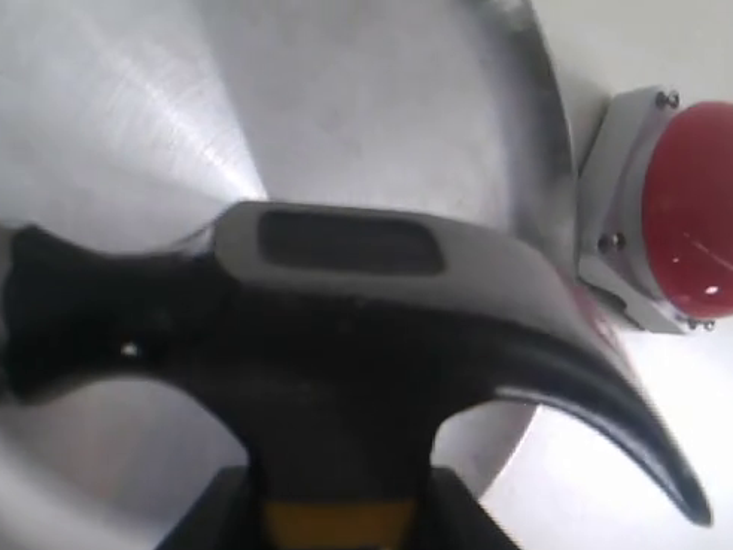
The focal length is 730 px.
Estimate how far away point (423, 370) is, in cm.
8.5
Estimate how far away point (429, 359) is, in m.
0.085
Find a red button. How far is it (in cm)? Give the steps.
Location: (727, 187)
Edges: (727, 103), (727, 315)
Size in pixels = 315 - 103 = 212 px
Physical size ~ 8.1 cm
Distance from the camera = focal length * physical size / size in pixels = 730 * 8.1 / 212 = 27.9 cm
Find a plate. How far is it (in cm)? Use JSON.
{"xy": [108, 122], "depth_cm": 20.6}
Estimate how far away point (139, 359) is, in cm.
8.1
